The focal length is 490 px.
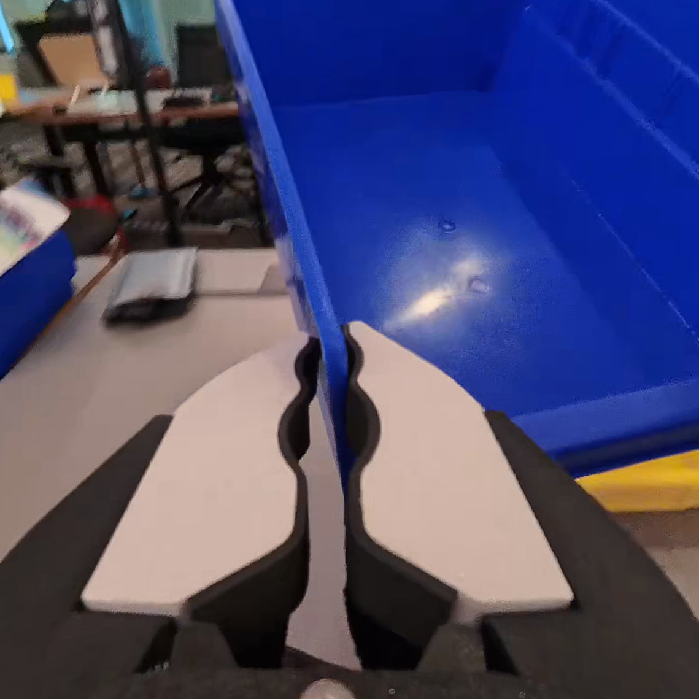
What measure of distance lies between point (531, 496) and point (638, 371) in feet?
0.598

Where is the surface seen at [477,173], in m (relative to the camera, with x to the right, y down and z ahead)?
(0.076, -0.106, 0.309)

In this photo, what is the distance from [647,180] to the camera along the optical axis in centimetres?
26.1

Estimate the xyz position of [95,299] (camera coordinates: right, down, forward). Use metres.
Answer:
(-0.388, -0.073, 0.740)

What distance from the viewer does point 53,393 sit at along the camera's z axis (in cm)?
54.7

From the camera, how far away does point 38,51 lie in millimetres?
2392

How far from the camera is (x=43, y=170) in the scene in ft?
5.886

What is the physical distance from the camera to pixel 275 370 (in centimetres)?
10.6

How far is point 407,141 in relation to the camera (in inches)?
12.66

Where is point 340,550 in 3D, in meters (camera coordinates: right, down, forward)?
(-0.008, 0.156, 0.373)

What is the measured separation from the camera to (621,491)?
359mm

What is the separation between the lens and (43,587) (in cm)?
6.2

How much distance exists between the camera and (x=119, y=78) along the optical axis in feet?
3.420
